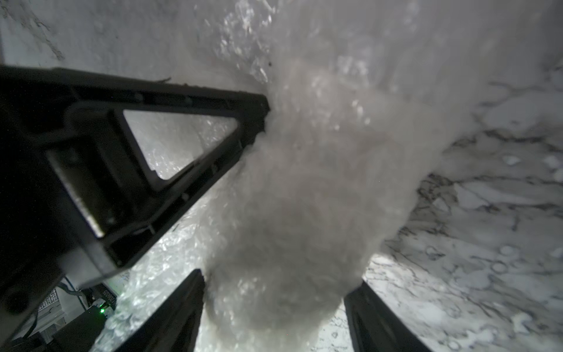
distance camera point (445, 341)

Depth: 102 mm.

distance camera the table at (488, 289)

Depth: 89 mm.

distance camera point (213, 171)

Depth: 84 mm.

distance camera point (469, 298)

Depth: 93 mm.

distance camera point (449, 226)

Depth: 91 mm.

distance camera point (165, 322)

Depth: 65 mm.

